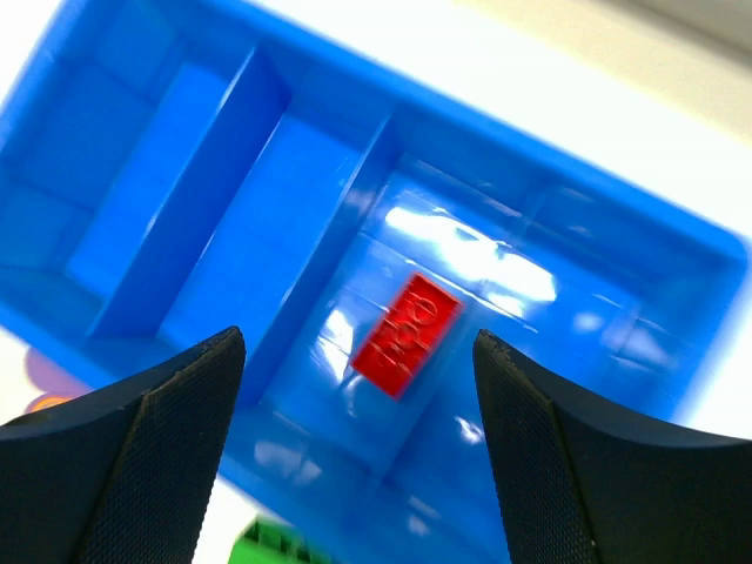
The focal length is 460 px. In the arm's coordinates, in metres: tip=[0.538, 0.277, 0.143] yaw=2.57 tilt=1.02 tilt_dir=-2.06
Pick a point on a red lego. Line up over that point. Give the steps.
Red lego: at (405, 335)
Where the gripper would land: (390, 343)
Gap right in the picture ≈ 0.009 m
Gap up in the picture ≈ 0.005 m
Picture right, in the arm's axes = (cos(yaw), sin(yaw)) = (cos(2.57), sin(2.57)) = (-0.841, 0.541)
Picture up, in the arm's axes = (-sin(yaw), cos(yaw)) = (-0.541, -0.841)
Move = gap right × picture right + gap up × picture up = 0.009 × (-0.841, 0.541) + 0.005 × (-0.541, -0.841) = (-0.010, 0.001) m
New position = tip + move = (0.538, 0.277) + (-0.010, 0.001) = (0.528, 0.278) m
Distance to move = √((-0.010)² + 0.001²) = 0.010 m
Lined up before moving (within 0.02 m)? 0.010 < 0.02, so yes
